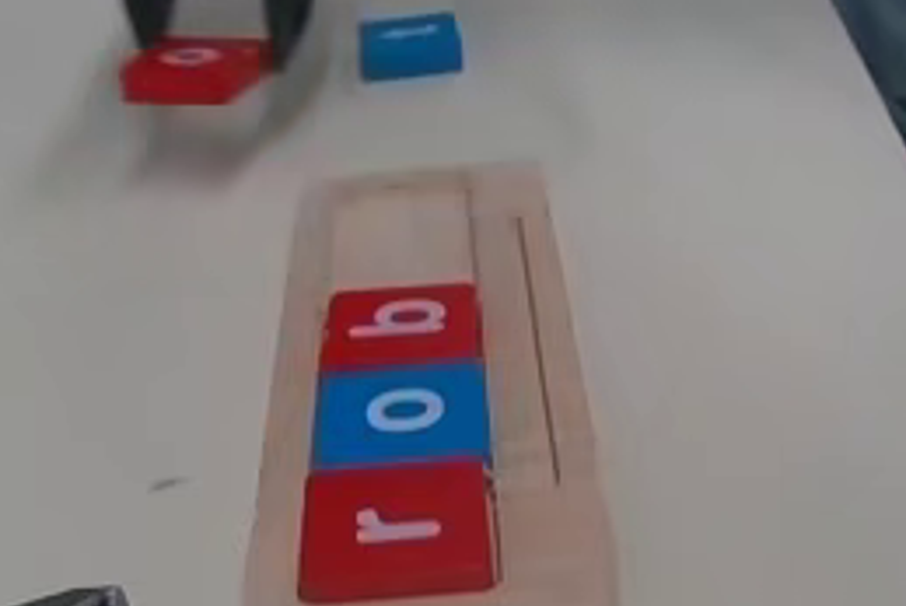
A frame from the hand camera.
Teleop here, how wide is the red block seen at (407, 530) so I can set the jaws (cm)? 3.3
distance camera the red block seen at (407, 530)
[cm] 23.5
